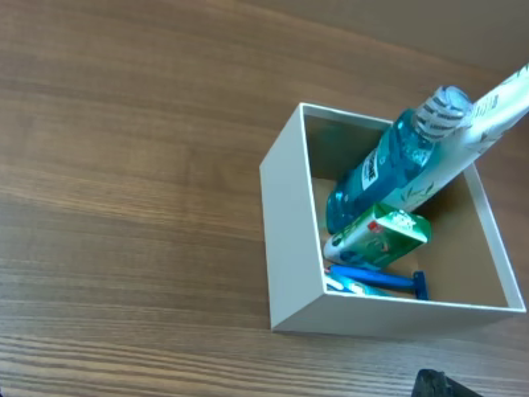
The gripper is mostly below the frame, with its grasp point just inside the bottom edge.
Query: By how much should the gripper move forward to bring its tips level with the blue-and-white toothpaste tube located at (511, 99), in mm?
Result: 269mm
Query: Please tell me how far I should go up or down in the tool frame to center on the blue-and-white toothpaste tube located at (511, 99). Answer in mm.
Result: 25mm up
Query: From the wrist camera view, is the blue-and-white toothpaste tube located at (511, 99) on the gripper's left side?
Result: Nope
